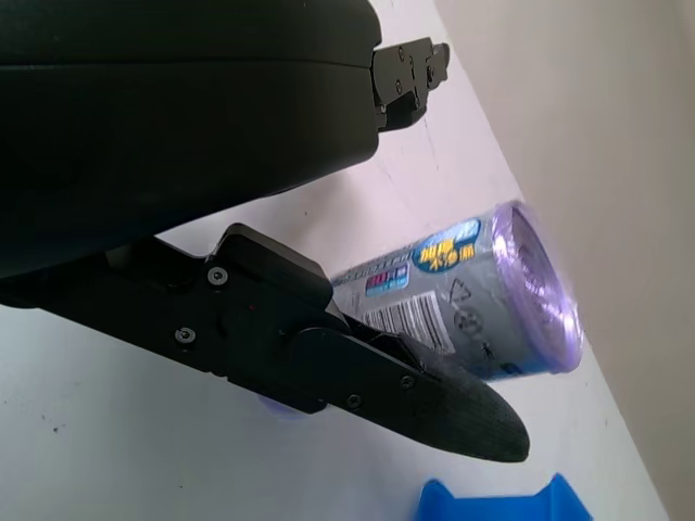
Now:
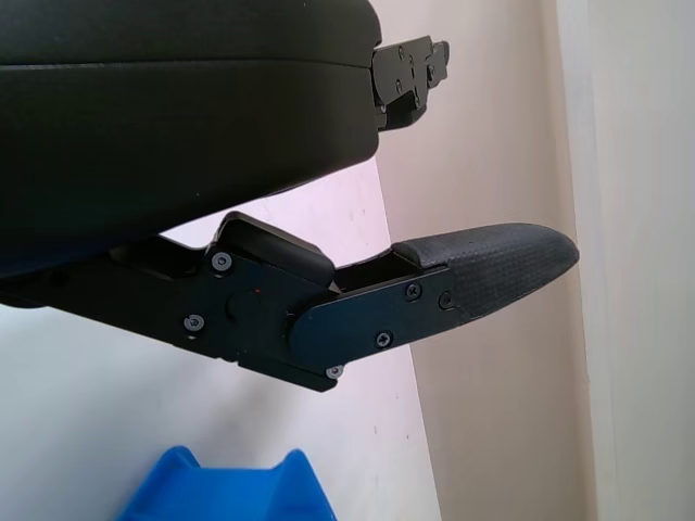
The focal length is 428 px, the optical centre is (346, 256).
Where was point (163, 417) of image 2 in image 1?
[412, 456]
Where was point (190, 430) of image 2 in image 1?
[433, 462]
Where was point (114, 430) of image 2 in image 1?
[384, 475]
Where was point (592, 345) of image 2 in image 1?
out of view
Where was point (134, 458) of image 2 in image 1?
[403, 496]
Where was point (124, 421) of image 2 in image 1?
[388, 466]
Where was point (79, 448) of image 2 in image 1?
[367, 495]
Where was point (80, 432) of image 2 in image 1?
[364, 482]
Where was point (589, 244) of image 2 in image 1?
out of view
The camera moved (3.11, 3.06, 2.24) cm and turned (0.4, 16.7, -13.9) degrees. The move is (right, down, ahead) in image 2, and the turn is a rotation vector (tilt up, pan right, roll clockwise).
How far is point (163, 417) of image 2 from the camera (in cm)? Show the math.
In image 1: (412, 456)
Lens distortion: small
Without the rotation = (412, 456) rotated by (-0.4, -16.7, 13.9) degrees = (236, 457)
Disparity in x = 236 - 163 = 73 px
Pixels from centre = 236 - 346 = -110 px
Depth = (focal length * move right - pixels from centre * move ahead) / disparity = (428 * 3.11 - (-110) * 2.24) / 73 = (1331.08 - (-246.4)) / 73 = 1577.48 / 73 = 21.6 cm
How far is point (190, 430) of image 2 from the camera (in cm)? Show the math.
In image 1: (433, 462)
Lens distortion: small
Without the rotation = (433, 462) rotated by (-0.4, -16.7, 13.9) degrees = (256, 466)
Disparity in x = 256 - 190 = 66 px
Pixels from centre = 256 - 346 = -90 px
Depth = (focal length * move right - pixels from centre * move ahead) / disparity = (428 * 3.11 - (-90) * 2.24) / 66 = (1331.08 - (-201.6)) / 66 = 1532.68 / 66 = 23.2 cm
